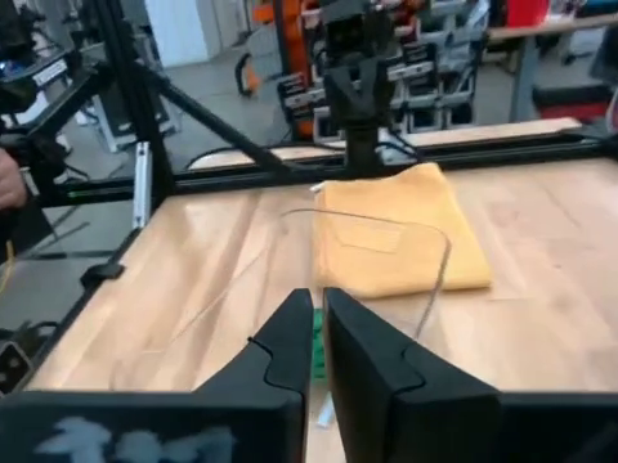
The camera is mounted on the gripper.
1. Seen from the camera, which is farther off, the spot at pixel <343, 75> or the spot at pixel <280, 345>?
the spot at pixel <343, 75>
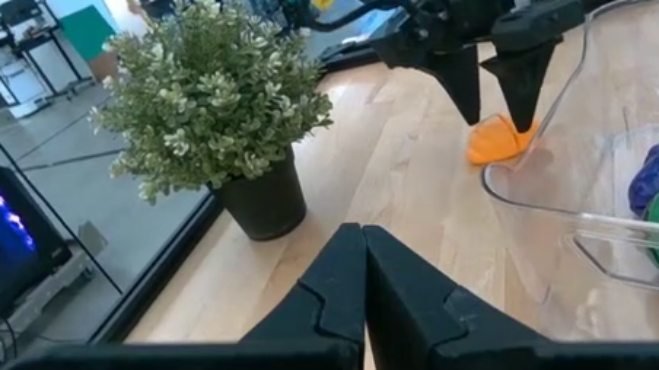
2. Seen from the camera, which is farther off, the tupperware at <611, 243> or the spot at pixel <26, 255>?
the spot at pixel <26, 255>
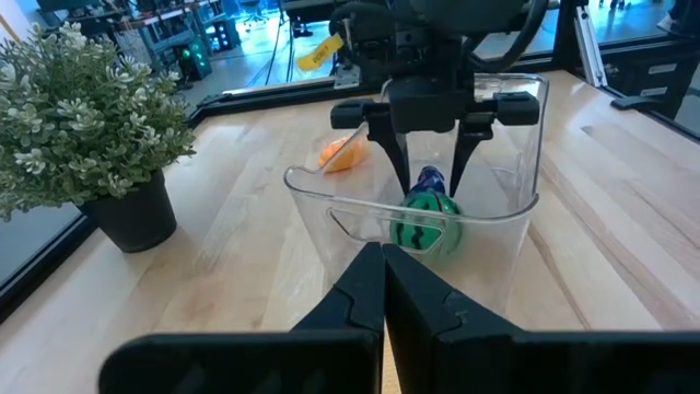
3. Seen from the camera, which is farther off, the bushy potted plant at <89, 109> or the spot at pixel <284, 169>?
the spot at pixel <284, 169>
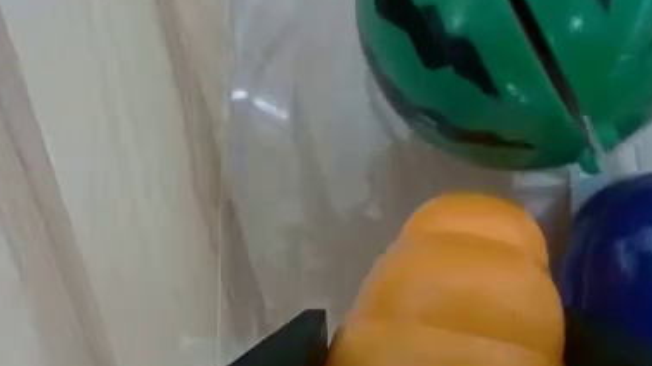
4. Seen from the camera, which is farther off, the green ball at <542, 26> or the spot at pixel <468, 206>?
the spot at pixel <468, 206>
